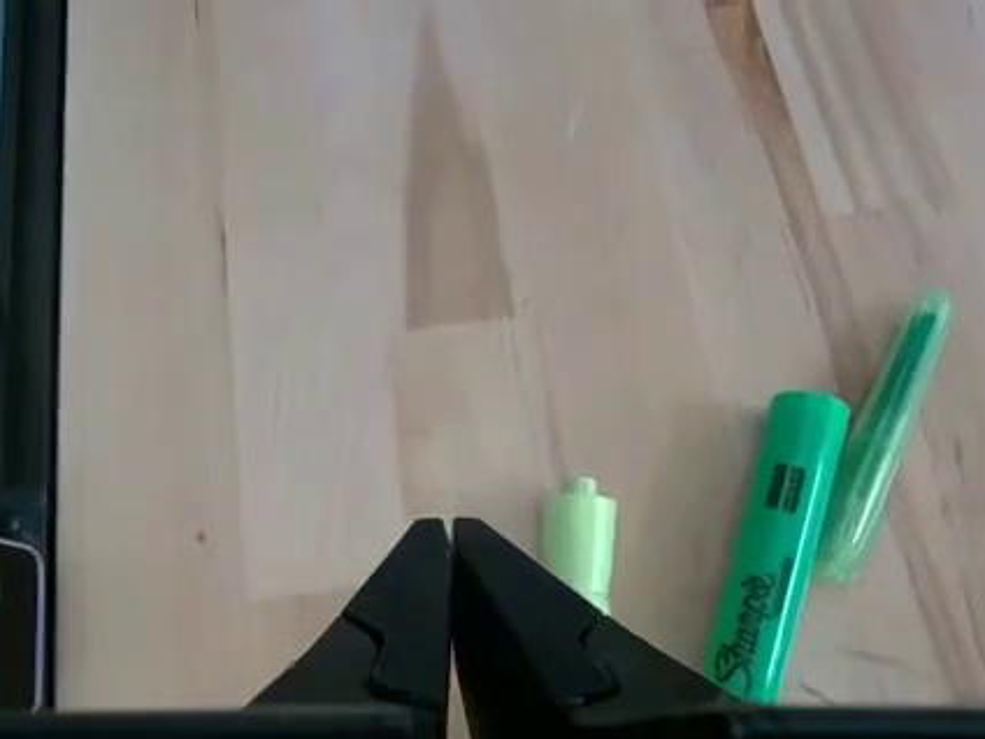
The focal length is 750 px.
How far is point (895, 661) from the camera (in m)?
0.180
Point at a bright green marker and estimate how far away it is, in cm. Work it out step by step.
Position in the image: (579, 524)
Edges: (542, 546), (614, 546)
Size in pixels = 614 - 542 = 72 px
Actual size ≈ 1.7 cm
Distance from the camera = focal length · actual size / size in pixels = 750 · 1.7 / 72 = 17.7 cm
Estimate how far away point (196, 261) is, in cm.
22.3
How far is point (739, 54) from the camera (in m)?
0.235
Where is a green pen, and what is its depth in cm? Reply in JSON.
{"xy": [774, 554], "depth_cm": 17.5}
